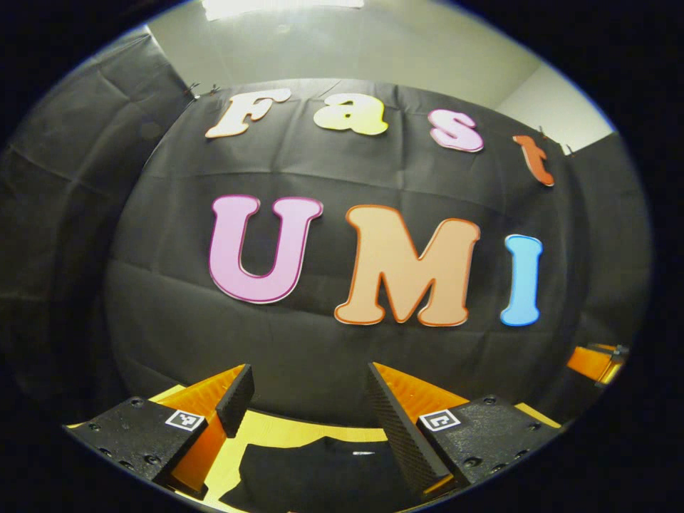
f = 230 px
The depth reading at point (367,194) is 52.7 cm.
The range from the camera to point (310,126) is 55.2 cm.
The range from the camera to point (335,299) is 49.8 cm.
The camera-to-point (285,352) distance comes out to 47.8 cm.
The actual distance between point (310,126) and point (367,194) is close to 30.0 cm.
